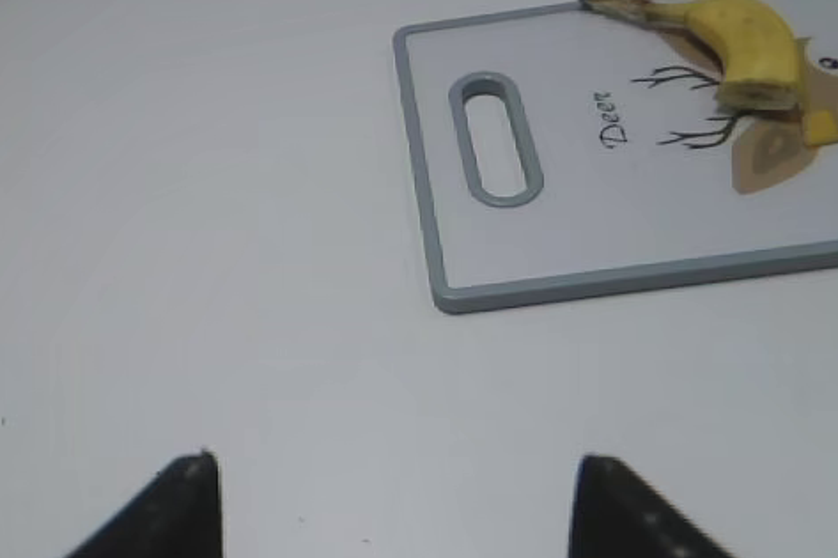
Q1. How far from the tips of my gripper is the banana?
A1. 446 mm

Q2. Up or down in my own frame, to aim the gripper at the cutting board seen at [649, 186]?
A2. down

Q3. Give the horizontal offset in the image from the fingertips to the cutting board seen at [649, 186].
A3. 139 mm to the right

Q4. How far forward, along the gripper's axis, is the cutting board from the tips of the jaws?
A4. 347 mm

